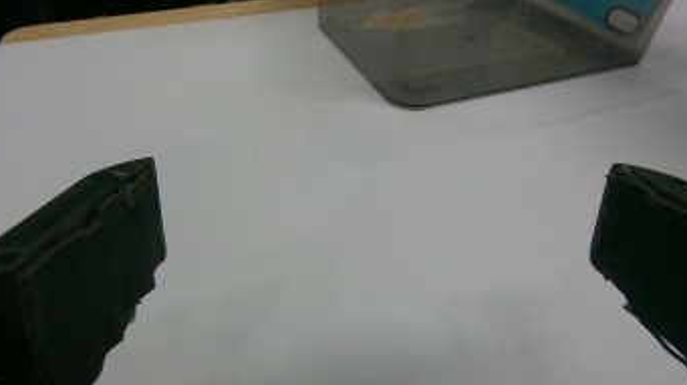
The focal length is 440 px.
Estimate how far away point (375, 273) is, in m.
0.184
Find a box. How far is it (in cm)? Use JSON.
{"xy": [504, 31], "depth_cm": 26.8}
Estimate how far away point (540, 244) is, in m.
0.196
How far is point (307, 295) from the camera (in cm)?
17.5
